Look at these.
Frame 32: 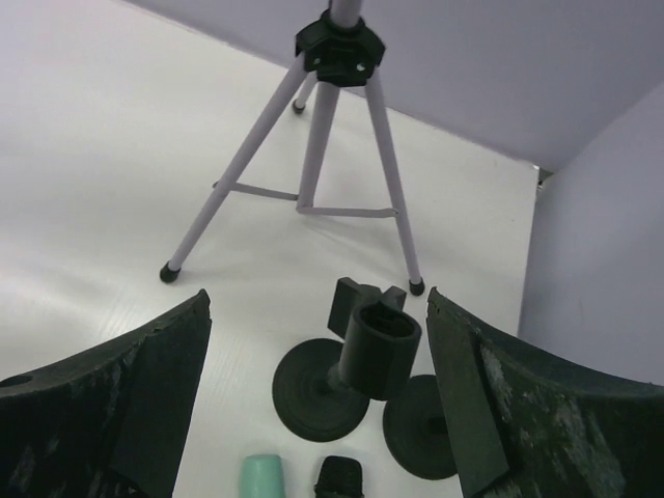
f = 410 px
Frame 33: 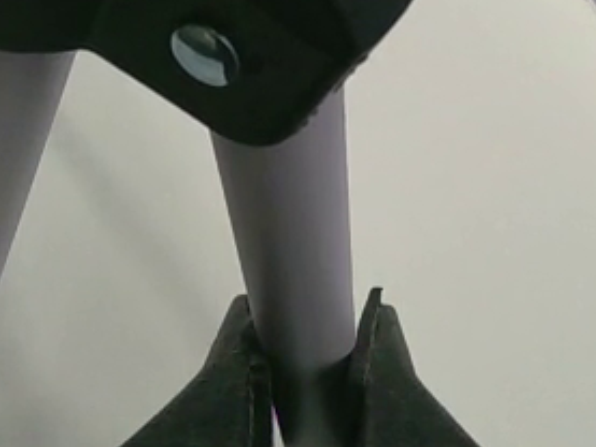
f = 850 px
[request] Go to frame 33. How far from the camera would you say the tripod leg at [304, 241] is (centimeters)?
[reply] Close to 10.1 centimeters.
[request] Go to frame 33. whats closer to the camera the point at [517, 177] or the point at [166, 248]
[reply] Going with the point at [166, 248].
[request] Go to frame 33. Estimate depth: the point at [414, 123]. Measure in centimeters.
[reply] Depth: 44.1 centimeters.
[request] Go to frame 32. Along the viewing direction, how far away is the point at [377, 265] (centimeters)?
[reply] The depth is 53.2 centimeters.
